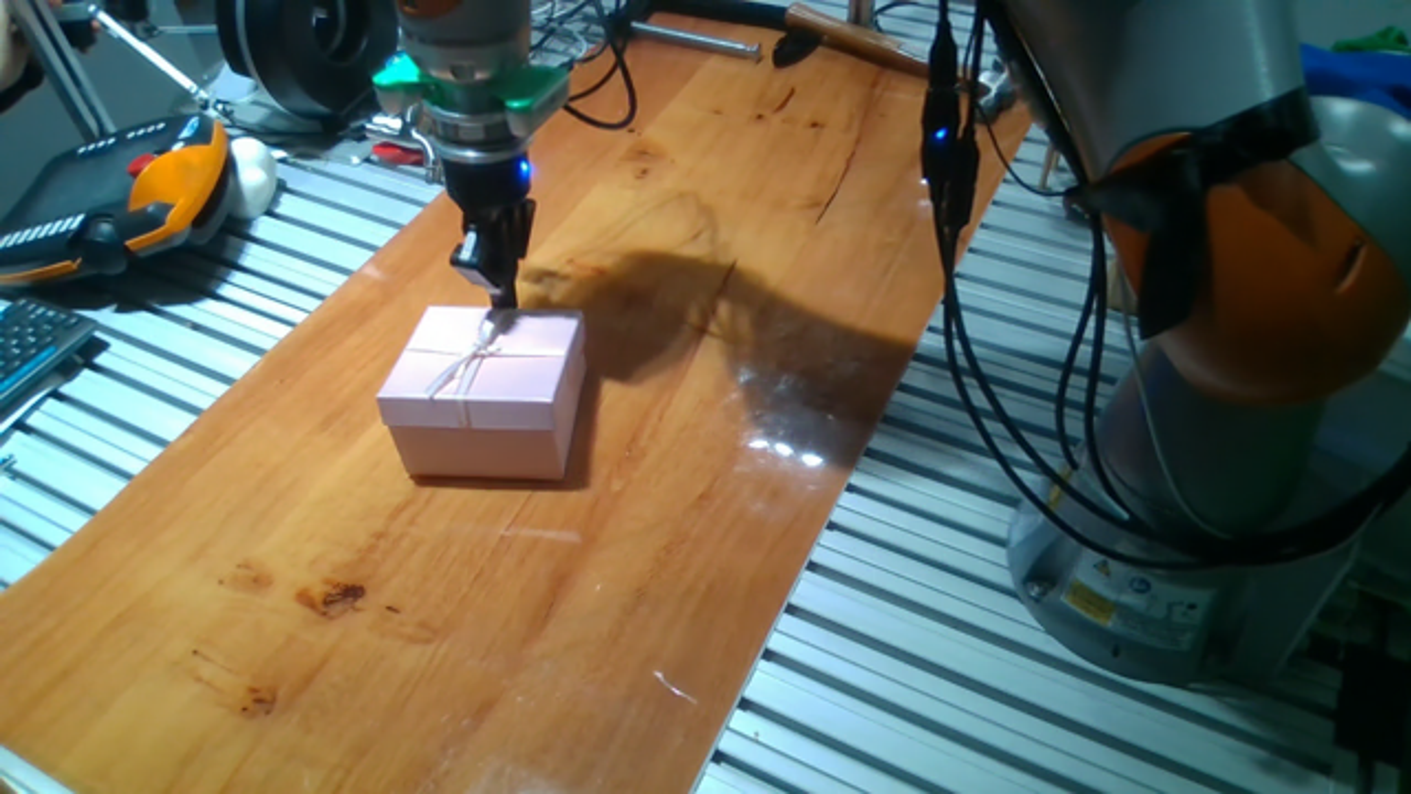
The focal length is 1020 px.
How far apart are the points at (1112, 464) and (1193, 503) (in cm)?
5.7
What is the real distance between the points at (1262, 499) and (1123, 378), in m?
0.116
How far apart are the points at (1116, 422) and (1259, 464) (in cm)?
9.0
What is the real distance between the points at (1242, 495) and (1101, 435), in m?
0.095
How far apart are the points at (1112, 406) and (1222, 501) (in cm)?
9.3
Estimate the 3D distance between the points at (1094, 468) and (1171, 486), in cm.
5.6
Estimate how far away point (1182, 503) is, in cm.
65.9
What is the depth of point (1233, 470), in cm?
65.0
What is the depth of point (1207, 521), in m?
0.657
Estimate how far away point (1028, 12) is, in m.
0.530
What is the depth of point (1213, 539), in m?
0.663
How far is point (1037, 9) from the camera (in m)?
0.524
